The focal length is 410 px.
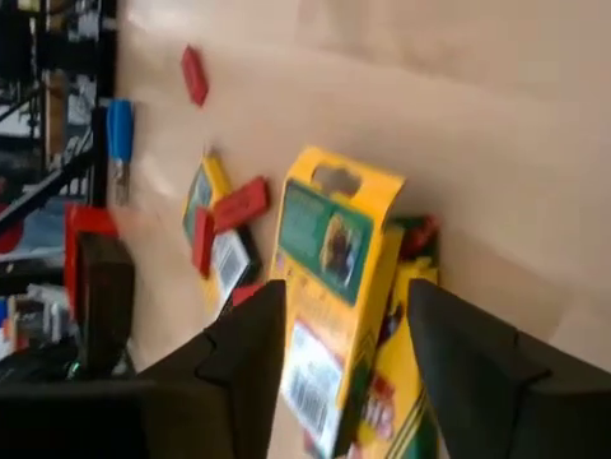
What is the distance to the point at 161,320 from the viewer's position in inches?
17.29

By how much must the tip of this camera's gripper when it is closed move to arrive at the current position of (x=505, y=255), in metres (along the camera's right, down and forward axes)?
(0.050, -0.010, 0.017)

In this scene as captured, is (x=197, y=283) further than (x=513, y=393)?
Yes

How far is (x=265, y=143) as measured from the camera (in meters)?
0.246

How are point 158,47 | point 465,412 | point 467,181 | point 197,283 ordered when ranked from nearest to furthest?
1. point 465,412
2. point 467,181
3. point 197,283
4. point 158,47

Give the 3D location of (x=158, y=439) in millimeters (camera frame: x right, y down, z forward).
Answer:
(-13, 19, 37)

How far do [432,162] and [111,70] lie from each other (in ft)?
1.947

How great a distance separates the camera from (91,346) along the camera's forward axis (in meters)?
0.518

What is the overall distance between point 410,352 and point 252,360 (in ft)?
0.311

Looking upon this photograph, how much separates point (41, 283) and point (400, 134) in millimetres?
718

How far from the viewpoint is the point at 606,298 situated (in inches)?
4.12

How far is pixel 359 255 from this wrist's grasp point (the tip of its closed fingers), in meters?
0.038

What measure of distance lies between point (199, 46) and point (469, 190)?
0.269 meters

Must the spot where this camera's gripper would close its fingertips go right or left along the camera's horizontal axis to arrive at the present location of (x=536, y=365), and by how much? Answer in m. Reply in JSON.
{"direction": "right", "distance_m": 0.023}

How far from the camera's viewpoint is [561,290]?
0.114m

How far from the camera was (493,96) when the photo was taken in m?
0.128

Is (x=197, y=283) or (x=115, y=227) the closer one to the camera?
(x=197, y=283)

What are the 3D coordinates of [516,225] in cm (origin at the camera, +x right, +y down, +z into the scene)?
(6.3, -0.1, 12.3)

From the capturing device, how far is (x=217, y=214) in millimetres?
270

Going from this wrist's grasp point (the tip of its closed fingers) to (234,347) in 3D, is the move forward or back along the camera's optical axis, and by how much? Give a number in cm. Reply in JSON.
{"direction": "back", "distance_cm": 4.0}

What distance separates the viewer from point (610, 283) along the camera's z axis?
0.104 m

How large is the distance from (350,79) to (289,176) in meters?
0.050

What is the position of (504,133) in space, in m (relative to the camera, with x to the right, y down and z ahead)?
(0.061, -0.029, 0.126)

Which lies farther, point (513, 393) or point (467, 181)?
point (467, 181)

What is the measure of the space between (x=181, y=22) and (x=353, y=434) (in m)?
0.347

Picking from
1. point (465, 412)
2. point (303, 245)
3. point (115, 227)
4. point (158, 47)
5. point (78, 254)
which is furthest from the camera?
point (115, 227)

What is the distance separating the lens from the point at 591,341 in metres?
0.108
